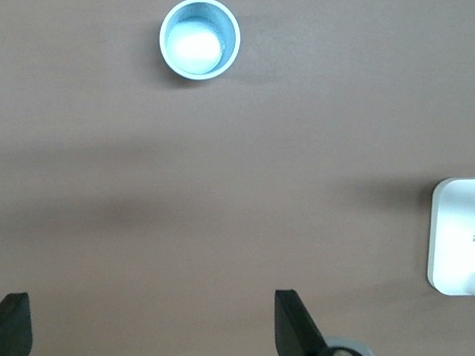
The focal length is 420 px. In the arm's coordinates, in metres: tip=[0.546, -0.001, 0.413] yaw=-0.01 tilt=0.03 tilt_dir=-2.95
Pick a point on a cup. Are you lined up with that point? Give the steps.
Cup: at (201, 29)
Spot straight below the gripper: (180, 154)
Offset right in the image ≈ 0.029 m
Offset up in the image ≈ 0.167 m
Image right, in the arm's axes = (cos(yaw), sin(yaw)) = (cos(-0.01), sin(-0.01)) = (1.000, -0.010)
Image up, in the arm's axes = (-sin(yaw), cos(yaw)) = (0.010, 1.000)
Move = offset right · image right + offset up · image up = 0.029 · (1.000, -0.010) + 0.167 · (0.010, 1.000) = (0.031, 0.167) m
Target = tip + move = (0.546, -0.001) + (0.031, 0.167) = (0.577, 0.166) m
Length of the move = √(0.031² + 0.167²) = 0.170 m
Lined up (within 0.02 m)? 0.170 ≥ 0.02, so no
